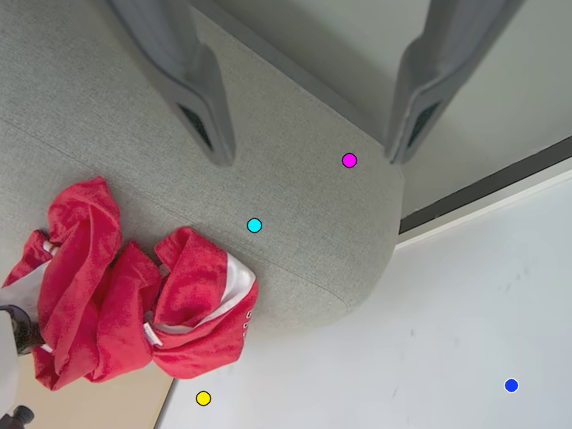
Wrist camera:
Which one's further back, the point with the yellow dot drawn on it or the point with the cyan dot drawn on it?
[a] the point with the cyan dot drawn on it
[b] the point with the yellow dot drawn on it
[b] the point with the yellow dot drawn on it
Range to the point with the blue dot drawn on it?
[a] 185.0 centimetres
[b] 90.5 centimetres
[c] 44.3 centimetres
[c] 44.3 centimetres
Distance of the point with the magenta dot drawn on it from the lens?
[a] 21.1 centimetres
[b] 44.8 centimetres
[b] 44.8 centimetres
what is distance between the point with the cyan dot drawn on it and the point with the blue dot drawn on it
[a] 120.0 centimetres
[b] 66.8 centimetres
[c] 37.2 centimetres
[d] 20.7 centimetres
[c] 37.2 centimetres
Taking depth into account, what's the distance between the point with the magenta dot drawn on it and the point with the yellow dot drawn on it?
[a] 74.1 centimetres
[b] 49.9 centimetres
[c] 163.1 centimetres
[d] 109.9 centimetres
[d] 109.9 centimetres
